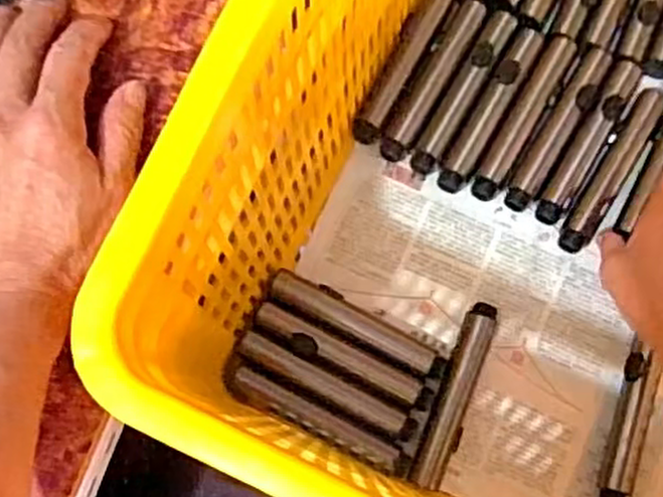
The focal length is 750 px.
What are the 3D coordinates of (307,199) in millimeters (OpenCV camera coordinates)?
(-18, -36, 603)

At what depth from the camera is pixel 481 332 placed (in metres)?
0.583

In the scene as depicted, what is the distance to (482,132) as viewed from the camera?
622 mm

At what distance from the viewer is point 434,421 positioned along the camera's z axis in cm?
57.1

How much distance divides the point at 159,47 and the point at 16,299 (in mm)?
160

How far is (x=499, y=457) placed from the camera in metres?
0.580

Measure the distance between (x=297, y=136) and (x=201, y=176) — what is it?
0.162m

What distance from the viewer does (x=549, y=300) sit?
23.81 inches

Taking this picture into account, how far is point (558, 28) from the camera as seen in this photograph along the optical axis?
2.089ft

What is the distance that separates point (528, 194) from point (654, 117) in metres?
0.123

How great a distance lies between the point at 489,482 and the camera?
22.67 inches

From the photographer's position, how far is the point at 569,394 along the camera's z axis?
588mm

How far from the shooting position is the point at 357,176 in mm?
631

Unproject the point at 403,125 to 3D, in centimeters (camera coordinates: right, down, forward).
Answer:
(6.0, -9.7, 62.4)

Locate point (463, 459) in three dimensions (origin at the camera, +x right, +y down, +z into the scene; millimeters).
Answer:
(105, 168, 578)

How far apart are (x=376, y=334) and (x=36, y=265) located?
0.295 metres
